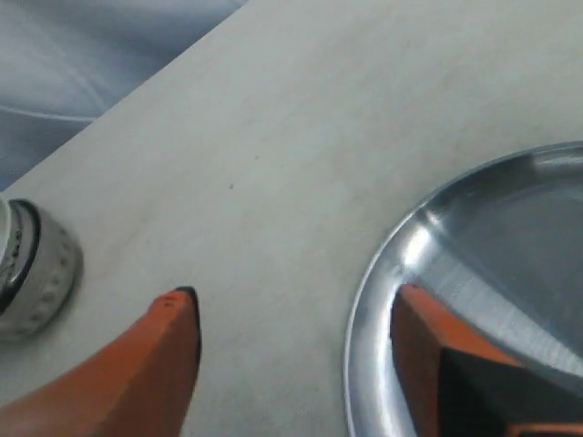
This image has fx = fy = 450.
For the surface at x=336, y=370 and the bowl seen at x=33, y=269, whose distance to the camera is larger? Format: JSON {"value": "bowl seen at x=33, y=269"}
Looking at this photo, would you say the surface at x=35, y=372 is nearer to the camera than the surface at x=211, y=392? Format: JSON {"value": false}
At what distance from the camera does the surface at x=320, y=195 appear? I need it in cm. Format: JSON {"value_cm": 35.0}
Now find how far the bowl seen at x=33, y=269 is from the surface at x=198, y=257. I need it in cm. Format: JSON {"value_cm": 12.9}
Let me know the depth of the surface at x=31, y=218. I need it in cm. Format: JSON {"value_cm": 38.3}
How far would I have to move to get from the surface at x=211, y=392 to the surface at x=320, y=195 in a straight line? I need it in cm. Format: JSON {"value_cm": 16.2}
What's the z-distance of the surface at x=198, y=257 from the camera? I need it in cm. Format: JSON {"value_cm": 37.6}
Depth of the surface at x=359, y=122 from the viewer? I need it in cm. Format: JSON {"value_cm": 36.8}
